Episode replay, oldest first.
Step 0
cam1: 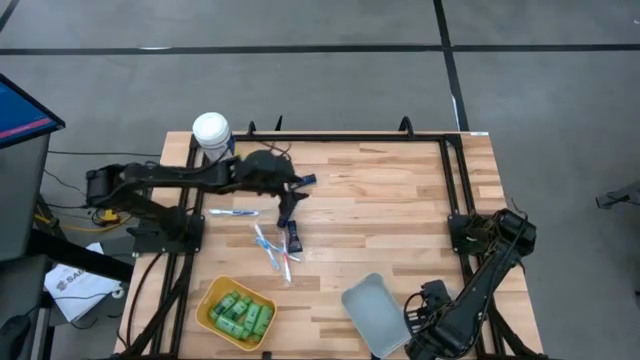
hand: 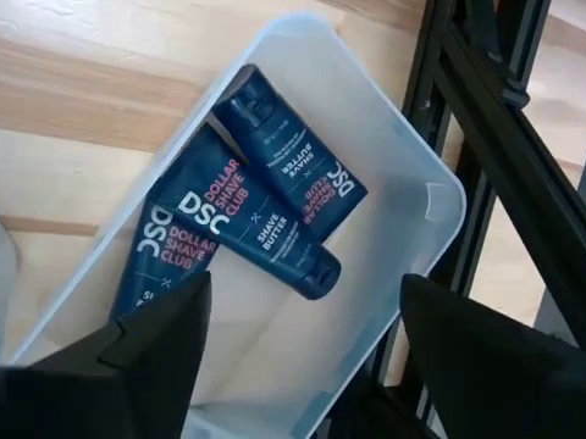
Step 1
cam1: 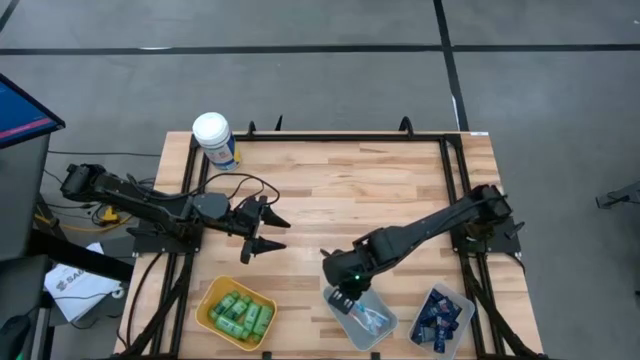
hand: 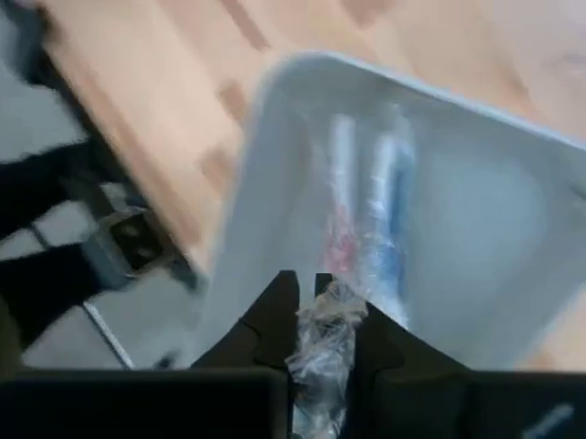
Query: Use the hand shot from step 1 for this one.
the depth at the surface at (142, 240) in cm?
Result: 26.9
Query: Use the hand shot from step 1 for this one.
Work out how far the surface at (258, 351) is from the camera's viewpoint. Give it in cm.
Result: 6.3
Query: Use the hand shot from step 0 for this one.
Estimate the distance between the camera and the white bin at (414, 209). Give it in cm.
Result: 21.3
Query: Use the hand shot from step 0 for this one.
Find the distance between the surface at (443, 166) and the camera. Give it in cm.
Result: 17.8
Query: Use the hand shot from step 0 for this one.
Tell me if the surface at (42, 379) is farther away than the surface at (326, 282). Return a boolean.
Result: false
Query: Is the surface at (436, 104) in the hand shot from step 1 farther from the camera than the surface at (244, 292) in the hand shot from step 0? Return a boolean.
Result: false
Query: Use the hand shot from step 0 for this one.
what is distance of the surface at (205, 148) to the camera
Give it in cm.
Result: 18.3
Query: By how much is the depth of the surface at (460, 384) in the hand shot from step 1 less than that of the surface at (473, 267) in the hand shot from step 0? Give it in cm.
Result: 23.5
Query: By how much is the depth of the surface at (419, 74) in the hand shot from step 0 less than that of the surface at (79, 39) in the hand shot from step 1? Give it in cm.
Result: 3.6
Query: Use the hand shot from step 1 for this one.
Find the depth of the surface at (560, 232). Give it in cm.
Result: 19.8
